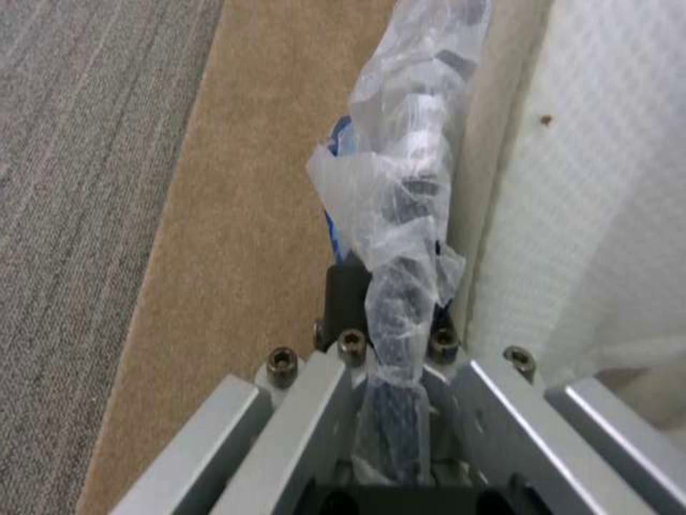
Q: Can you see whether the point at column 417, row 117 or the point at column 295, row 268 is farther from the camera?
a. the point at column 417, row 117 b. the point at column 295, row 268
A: b.
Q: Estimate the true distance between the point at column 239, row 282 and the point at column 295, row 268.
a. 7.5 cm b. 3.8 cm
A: a.
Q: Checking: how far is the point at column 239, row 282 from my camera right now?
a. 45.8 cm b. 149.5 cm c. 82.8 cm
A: a.
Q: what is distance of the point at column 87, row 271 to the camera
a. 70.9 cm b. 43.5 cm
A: b.
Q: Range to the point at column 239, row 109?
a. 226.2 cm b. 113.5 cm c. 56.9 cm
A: c.
